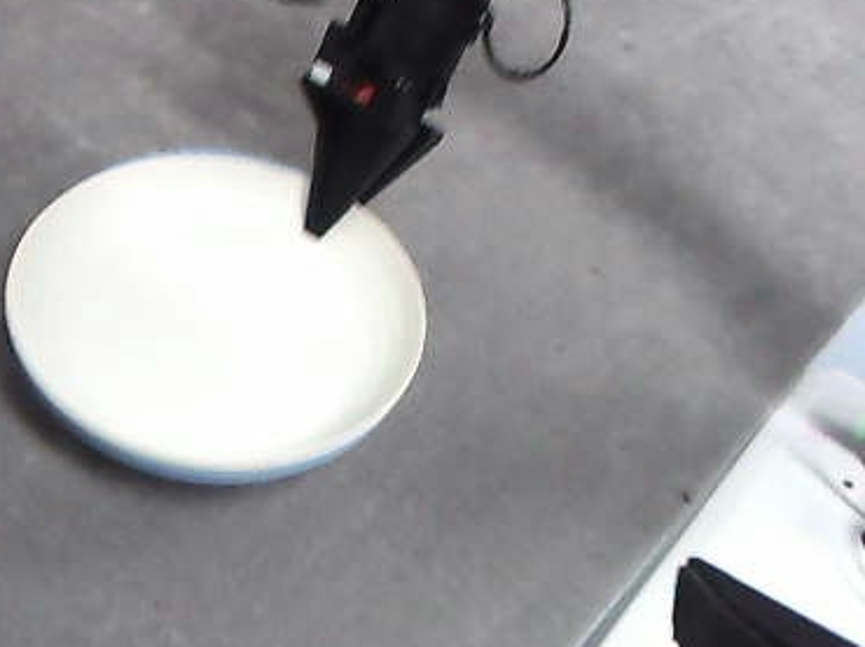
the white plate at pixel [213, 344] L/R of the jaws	Left.
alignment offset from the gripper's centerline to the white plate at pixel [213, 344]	4.0 cm to the left, 13.0 cm down.
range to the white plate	56.8 cm.
